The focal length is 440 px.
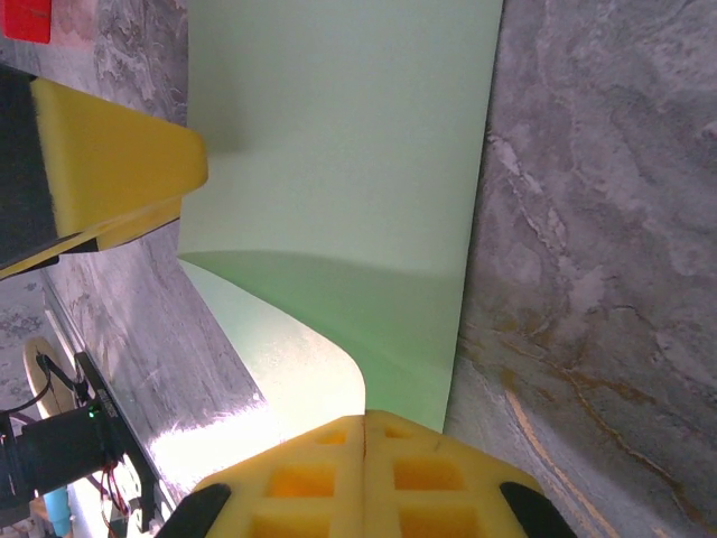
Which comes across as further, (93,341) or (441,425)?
(93,341)

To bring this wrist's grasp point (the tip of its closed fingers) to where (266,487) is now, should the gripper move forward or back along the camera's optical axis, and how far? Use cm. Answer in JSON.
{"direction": "back", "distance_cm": 2.7}

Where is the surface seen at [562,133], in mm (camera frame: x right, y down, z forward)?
(39, -26, 84)

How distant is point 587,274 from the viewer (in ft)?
0.278

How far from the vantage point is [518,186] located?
9.2 centimetres

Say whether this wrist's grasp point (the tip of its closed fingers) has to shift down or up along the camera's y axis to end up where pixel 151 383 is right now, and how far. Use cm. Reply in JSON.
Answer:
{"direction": "down", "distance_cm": 4.5}

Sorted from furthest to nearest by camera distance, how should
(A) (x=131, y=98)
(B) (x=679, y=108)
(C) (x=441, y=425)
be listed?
(A) (x=131, y=98)
(C) (x=441, y=425)
(B) (x=679, y=108)

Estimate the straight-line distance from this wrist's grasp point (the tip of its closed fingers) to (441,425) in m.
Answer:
0.032

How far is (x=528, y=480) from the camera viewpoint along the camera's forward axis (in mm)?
65

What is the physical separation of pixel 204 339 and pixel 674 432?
20.2 cm

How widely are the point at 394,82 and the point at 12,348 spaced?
727 millimetres

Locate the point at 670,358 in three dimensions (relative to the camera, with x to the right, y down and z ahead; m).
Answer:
(0.055, 0.016, 0.077)

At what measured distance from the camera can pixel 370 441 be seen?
77 mm

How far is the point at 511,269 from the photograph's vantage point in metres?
0.096

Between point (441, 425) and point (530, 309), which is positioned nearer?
point (530, 309)

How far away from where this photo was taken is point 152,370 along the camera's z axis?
0.299 meters

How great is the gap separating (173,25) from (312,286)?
146 mm

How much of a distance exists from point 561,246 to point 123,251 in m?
0.300

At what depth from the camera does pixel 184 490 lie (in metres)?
0.293

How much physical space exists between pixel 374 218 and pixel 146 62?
7.11 inches

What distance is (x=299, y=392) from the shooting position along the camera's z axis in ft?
0.519

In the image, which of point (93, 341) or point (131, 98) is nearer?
point (131, 98)

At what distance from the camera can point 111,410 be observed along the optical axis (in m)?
0.401

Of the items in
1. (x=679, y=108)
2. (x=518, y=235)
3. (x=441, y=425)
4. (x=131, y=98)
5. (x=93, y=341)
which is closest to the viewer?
(x=679, y=108)

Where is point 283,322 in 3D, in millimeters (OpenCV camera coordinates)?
(-26, 18, 151)

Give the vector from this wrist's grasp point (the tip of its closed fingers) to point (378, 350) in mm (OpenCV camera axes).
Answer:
(4, -12, 32)
